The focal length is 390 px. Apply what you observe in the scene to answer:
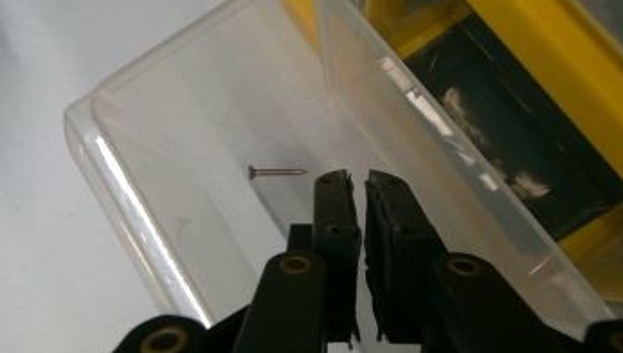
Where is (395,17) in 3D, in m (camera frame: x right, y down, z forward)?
(0.034, -0.064, 0.156)

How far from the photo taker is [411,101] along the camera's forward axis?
104 mm

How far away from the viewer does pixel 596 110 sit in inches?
2.88

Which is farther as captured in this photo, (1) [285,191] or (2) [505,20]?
(1) [285,191]

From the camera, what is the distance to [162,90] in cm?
11.2

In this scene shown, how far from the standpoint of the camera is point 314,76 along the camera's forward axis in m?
0.179

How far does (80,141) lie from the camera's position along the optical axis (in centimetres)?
9.5

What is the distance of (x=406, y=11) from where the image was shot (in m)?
0.157

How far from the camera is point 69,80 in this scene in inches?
8.46

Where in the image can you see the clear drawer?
[207, 137]

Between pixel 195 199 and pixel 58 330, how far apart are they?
0.288 ft

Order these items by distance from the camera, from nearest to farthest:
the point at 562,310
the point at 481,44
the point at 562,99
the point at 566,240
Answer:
1. the point at 562,99
2. the point at 562,310
3. the point at 566,240
4. the point at 481,44

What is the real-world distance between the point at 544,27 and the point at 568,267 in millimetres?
49

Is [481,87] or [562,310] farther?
[481,87]

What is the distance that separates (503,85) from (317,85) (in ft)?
0.294

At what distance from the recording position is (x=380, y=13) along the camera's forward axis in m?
0.148

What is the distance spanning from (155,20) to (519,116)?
0.198m

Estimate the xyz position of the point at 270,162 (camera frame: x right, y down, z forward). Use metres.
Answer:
(-0.020, -0.007, 0.196)
